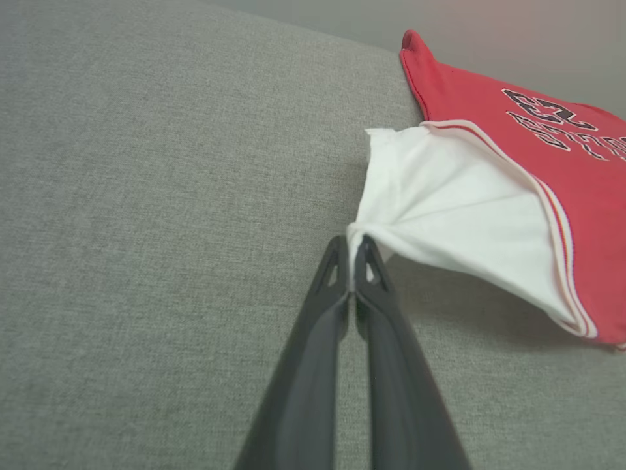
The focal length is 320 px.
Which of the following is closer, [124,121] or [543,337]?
[543,337]

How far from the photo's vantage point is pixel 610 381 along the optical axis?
0.16 m

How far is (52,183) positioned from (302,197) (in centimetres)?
12.8

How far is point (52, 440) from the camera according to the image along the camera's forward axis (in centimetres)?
11.9

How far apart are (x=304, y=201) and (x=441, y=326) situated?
10.1 cm

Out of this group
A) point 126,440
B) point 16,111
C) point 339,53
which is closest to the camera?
point 126,440

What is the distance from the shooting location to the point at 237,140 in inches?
7.97

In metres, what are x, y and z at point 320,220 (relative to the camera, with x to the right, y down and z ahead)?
(0.004, -0.009, 0.181)

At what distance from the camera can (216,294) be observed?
0.499 feet

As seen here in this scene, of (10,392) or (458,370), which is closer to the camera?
(10,392)

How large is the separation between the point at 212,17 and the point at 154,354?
29.1cm

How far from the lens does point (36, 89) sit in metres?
0.20

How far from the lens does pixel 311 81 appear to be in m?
0.25

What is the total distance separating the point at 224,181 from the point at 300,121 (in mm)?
74

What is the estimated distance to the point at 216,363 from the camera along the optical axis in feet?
0.46

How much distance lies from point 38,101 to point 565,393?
34.5cm

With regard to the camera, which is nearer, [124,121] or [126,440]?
[126,440]

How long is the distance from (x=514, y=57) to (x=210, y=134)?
581 millimetres

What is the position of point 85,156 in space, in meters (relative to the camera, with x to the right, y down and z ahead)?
(-0.124, -0.043, 0.180)

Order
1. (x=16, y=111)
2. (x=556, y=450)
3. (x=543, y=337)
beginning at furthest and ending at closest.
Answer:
(x=16, y=111) > (x=543, y=337) > (x=556, y=450)

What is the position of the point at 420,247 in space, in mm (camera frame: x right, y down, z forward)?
(41, 4, 117)

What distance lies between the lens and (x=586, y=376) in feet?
0.53

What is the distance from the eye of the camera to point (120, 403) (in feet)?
0.42
